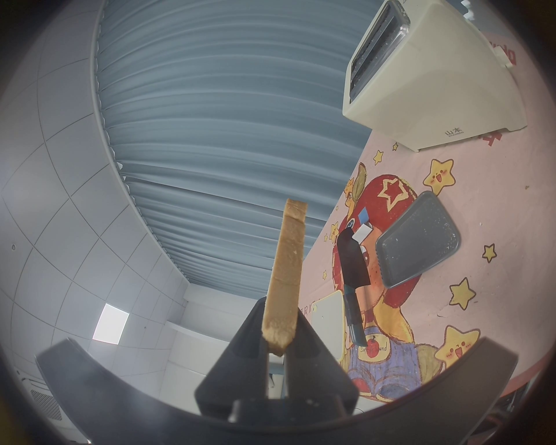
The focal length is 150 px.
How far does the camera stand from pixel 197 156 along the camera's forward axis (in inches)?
41.42

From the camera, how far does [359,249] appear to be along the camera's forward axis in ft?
1.11

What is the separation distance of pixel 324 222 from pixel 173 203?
1556mm

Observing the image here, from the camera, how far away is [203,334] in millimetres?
2458

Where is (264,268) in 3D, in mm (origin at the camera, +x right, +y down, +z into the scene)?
(-198, 683, 2141)

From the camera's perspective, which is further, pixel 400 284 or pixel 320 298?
pixel 320 298

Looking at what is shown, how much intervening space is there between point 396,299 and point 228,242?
1.76 meters

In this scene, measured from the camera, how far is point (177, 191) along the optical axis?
1283 mm

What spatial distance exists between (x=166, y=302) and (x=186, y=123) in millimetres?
3373

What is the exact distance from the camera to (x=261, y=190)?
1.20 metres

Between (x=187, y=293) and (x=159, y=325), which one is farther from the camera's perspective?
(x=187, y=293)

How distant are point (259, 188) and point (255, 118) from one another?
0.53 m

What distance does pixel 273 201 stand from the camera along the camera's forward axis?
121.5 cm

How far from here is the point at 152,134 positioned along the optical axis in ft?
2.95

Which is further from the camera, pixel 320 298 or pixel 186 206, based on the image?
pixel 186 206

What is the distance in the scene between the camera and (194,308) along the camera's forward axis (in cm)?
319.5

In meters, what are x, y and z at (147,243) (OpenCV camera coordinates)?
(-2.077, 0.338, 1.928)
